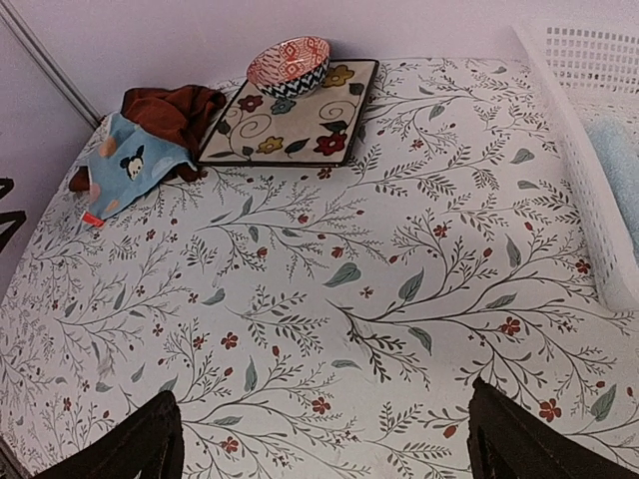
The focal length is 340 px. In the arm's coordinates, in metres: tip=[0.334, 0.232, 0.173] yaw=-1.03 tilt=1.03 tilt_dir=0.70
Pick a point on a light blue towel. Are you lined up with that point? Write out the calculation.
Light blue towel: at (606, 132)
Where the gripper would land if lowered straight down: (384, 420)
Gap right in the picture ≈ 0.236 m
Gap up in the picture ≈ 0.181 m
Picture right, in the arm's axes = (cos(yaw), sin(yaw)) = (cos(-1.03), sin(-1.03)) = (0.515, -0.857)
Picture up, in the arm's axes = (-sin(yaw), cos(yaw)) = (0.857, 0.515)
Move = gap right * picture right + gap up * picture up = 0.236 * (0.515, -0.857) + 0.181 * (0.857, 0.515) = (0.277, -0.109) m
New position = tip + move = (0.334, 0.232) + (0.277, -0.109) = (0.611, 0.123) m
Distance to move = sqrt(0.277^2 + (-0.109)^2) = 0.298 m
Lined up (within 0.02 m)? 0.298 >= 0.02, so no
